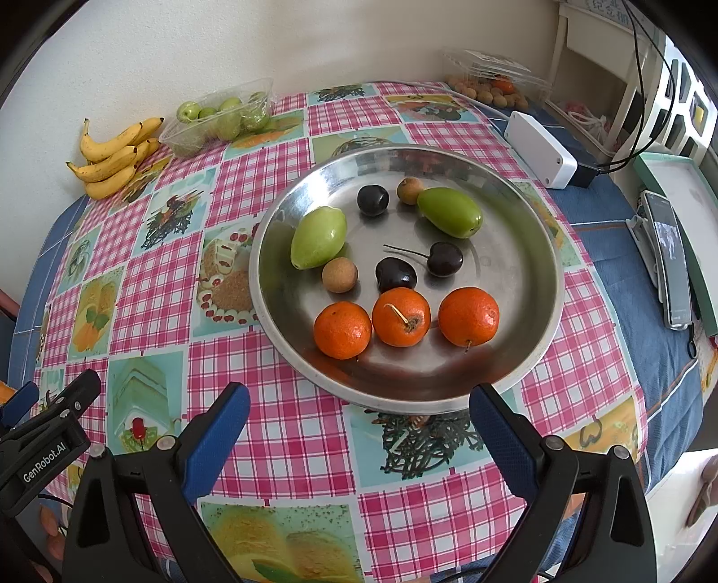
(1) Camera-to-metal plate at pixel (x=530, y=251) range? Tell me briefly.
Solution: Maybe 191 millimetres.
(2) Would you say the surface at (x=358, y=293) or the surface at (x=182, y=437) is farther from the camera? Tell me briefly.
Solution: I think the surface at (x=358, y=293).
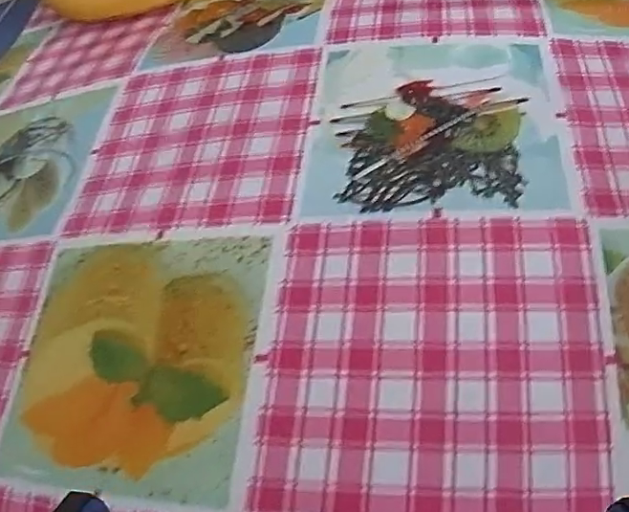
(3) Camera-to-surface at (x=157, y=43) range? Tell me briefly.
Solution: Maybe 367 millimetres.
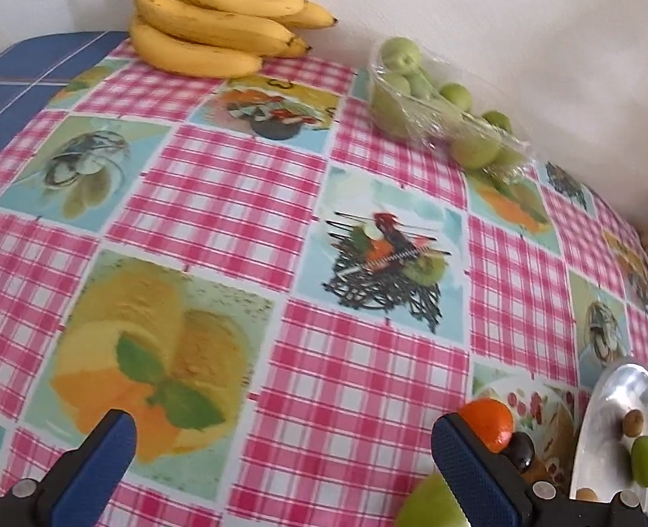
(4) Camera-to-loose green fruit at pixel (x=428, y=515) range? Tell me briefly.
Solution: Maybe 130 millimetres.
